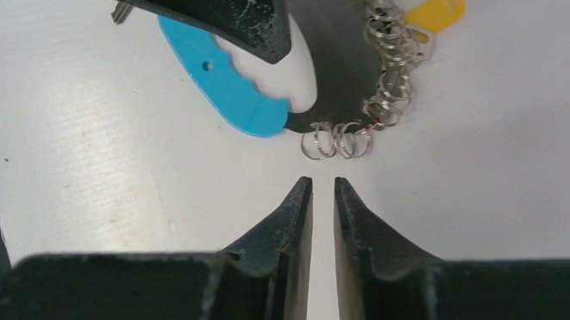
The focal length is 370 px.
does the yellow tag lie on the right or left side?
Right
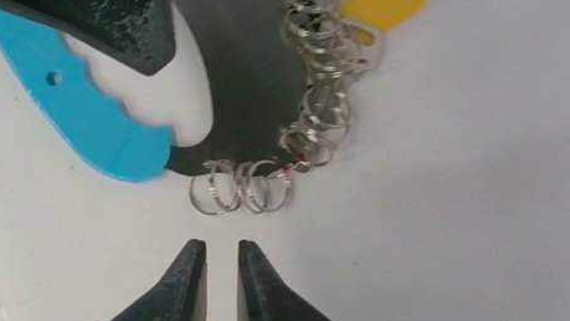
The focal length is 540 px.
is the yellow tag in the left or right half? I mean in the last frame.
Right
